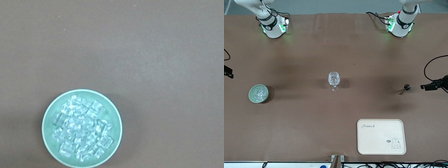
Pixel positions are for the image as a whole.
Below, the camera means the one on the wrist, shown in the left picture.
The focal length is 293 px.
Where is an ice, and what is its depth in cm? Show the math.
Pixel: (82, 128)
Opposite edges: (82, 97), (82, 161)
Span in the image = 161 - 97 = 64 px
True span ~ 11.3 cm
Distance = focal length * true span / span in the image = 293 * 11.3 / 64 = 51.7 cm
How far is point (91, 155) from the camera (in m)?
0.52
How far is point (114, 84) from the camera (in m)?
0.53
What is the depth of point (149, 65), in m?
0.53
